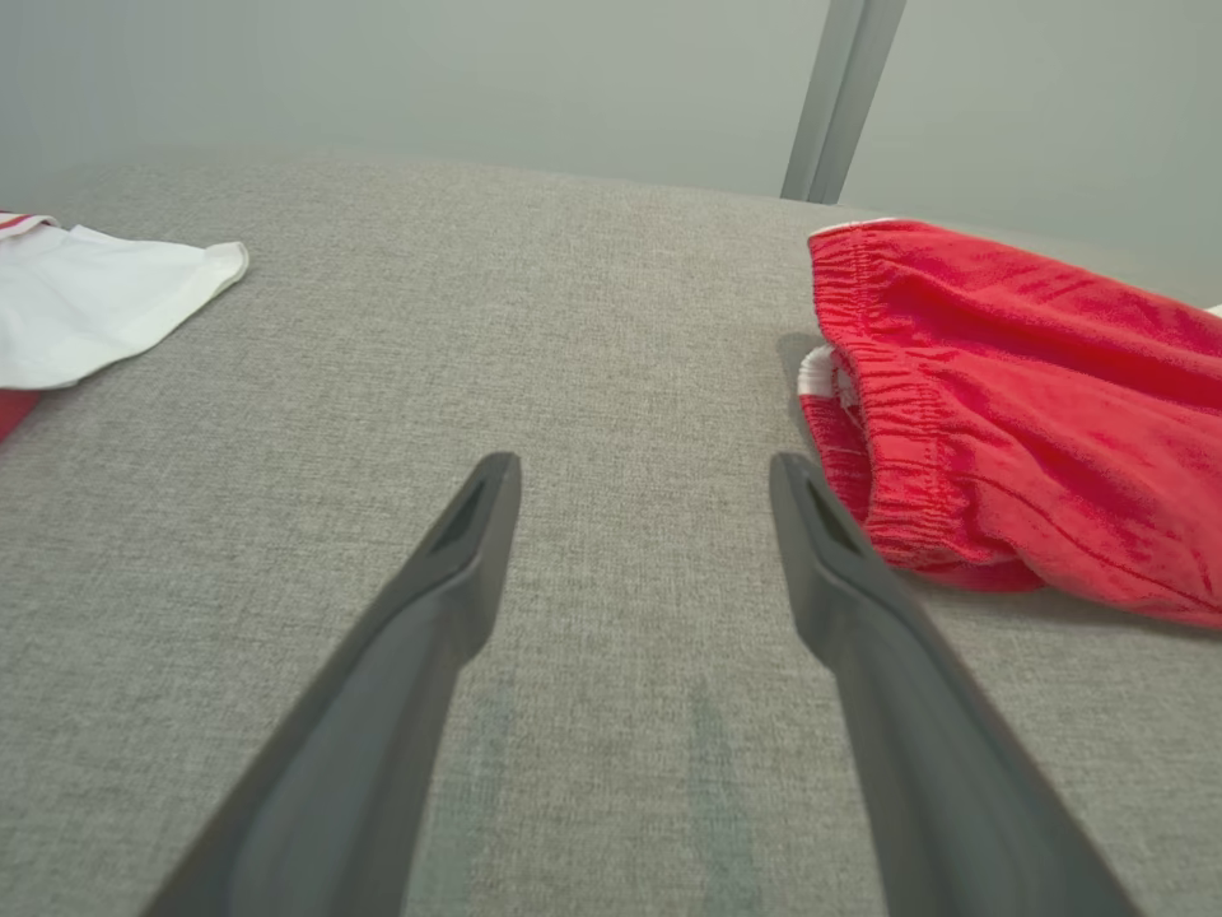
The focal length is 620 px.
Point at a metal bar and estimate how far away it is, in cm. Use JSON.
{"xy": [849, 42], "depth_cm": 58.8}
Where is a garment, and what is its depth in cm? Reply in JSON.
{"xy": [1081, 441], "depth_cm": 16.6}
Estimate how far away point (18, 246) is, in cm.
24.2
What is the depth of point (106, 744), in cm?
12.7
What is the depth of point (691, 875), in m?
0.123
